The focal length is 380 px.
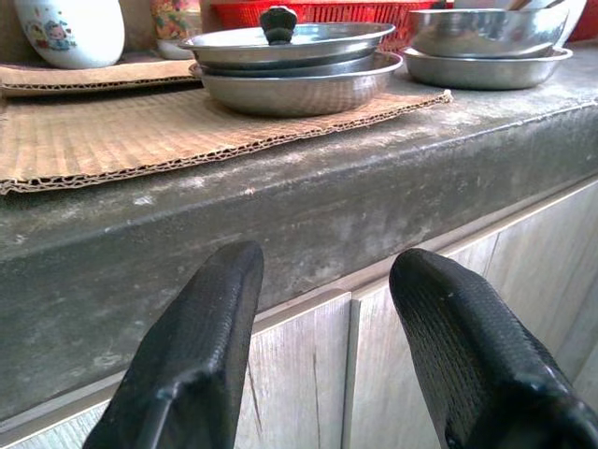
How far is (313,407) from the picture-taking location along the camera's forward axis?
286mm

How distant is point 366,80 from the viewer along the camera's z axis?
9.62 inches

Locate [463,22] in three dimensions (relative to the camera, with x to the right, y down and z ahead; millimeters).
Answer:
(145, -182, 342)

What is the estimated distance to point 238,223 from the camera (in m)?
0.177

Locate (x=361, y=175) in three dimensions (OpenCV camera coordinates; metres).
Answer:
(0.031, -0.027, 0.207)

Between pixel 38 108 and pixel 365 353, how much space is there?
30.4cm

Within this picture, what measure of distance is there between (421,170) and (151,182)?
0.506ft

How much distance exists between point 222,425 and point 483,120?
278 mm

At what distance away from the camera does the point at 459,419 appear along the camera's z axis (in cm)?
6.4

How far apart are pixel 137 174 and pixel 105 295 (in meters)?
0.053

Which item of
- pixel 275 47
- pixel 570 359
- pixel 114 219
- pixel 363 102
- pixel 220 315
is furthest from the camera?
pixel 570 359

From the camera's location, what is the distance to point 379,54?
282 mm

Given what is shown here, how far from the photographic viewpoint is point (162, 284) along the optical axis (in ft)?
0.556

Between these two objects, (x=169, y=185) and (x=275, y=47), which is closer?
(x=169, y=185)

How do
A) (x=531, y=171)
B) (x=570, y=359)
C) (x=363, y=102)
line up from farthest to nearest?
(x=570, y=359) → (x=531, y=171) → (x=363, y=102)

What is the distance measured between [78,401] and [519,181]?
13.04 inches

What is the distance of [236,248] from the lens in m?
0.092

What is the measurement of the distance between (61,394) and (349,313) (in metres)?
0.167

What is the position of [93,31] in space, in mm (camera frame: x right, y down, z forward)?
(-257, -238, 465)

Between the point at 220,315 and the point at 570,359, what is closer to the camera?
the point at 220,315

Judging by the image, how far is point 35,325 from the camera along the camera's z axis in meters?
0.148

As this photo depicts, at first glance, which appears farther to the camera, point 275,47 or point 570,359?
point 570,359

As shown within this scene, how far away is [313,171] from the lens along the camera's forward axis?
19.2cm
